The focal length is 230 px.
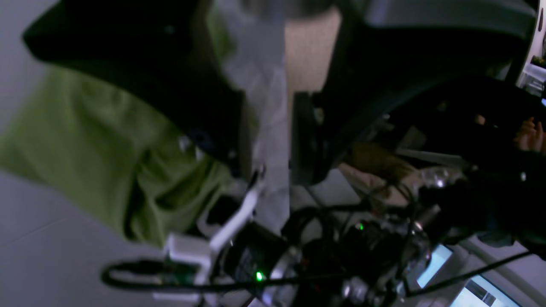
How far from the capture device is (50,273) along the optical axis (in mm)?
244

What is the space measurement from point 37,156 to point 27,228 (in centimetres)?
8.4

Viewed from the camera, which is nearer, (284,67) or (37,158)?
(37,158)

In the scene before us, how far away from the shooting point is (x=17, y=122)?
16.9 cm

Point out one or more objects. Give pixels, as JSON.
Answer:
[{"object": "green fabric", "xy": [106, 157]}]

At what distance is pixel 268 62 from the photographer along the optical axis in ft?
0.890

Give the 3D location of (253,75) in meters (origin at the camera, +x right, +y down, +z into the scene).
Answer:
(-0.023, -0.093, 0.269)

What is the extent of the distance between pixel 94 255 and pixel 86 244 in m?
0.021

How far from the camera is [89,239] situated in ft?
0.834

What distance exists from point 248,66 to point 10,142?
0.708 ft

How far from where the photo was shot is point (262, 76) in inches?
10.94

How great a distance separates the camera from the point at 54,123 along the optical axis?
0.177 meters

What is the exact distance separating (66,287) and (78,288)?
14 mm

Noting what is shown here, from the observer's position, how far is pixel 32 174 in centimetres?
19.2

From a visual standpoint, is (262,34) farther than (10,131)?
Yes

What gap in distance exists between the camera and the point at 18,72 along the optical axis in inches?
6.19

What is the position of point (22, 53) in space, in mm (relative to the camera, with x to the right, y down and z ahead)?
(-176, -70, 154)
